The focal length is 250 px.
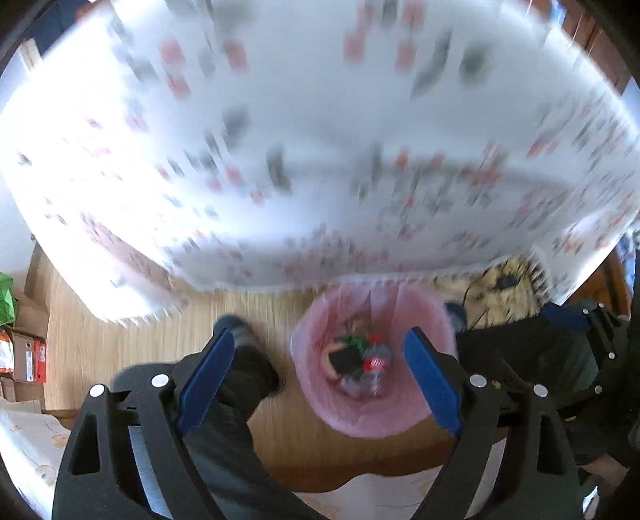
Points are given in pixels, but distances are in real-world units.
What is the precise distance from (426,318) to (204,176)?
0.45 meters

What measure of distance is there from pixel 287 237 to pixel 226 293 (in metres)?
0.55

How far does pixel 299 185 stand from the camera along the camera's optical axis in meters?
0.18

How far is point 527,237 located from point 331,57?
33.7 centimetres

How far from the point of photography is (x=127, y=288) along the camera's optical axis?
0.900 feet

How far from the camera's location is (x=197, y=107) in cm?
10.4

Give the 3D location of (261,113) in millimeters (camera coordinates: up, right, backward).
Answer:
(84, -31, -115)

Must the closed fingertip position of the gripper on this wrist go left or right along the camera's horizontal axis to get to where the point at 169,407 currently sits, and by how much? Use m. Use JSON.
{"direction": "left", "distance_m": 0.047}

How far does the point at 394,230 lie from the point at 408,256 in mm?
80

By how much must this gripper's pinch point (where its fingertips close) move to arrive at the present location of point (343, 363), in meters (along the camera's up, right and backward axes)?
(-0.206, 0.067, -0.447)

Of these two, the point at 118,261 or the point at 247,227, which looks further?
the point at 118,261

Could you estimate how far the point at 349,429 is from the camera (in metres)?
0.36

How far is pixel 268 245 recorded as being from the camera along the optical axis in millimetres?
269

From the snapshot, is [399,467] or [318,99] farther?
[399,467]

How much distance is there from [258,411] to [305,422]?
139 millimetres

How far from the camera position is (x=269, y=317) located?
706 mm

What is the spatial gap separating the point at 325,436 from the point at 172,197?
687 millimetres

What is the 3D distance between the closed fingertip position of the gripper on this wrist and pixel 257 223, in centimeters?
13.2

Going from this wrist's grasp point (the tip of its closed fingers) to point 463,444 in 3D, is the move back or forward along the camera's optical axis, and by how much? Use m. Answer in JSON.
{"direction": "back", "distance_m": 0.087}

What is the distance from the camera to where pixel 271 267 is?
1.077ft

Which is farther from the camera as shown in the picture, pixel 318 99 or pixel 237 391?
pixel 237 391

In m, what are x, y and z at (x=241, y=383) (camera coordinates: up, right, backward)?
(-0.192, -0.122, -0.358)

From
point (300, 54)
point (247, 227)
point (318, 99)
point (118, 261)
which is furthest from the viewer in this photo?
point (118, 261)

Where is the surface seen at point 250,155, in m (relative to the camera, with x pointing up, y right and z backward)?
(0.072, -0.043, -0.146)

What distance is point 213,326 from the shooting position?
0.69 meters

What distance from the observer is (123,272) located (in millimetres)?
266

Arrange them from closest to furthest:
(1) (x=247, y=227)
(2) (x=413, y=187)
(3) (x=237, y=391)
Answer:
1. (2) (x=413, y=187)
2. (1) (x=247, y=227)
3. (3) (x=237, y=391)
